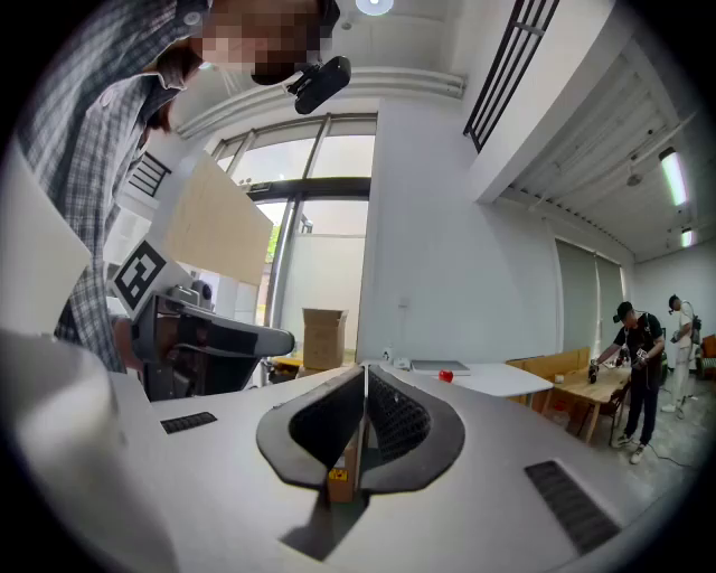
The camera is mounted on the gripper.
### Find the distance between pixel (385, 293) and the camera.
Estimated at 146.7 centimeters.

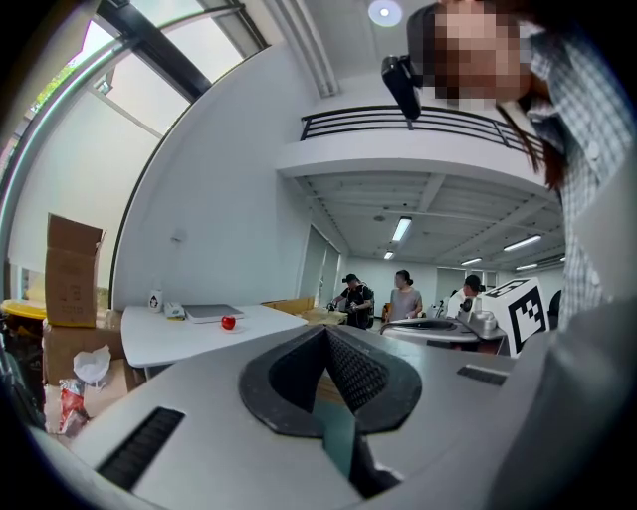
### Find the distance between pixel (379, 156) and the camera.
Estimated at 134.8 centimeters.

